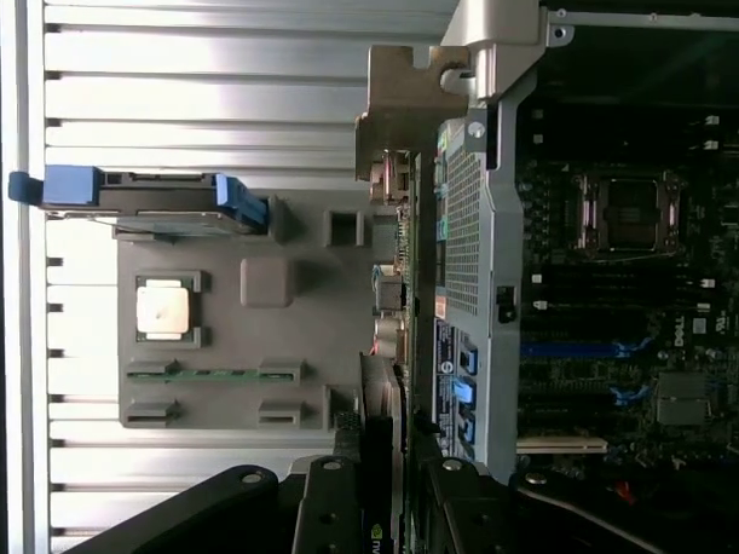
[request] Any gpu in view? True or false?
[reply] true
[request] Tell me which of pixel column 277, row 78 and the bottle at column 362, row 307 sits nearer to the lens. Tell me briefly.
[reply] The camera can't see the bottle from here.
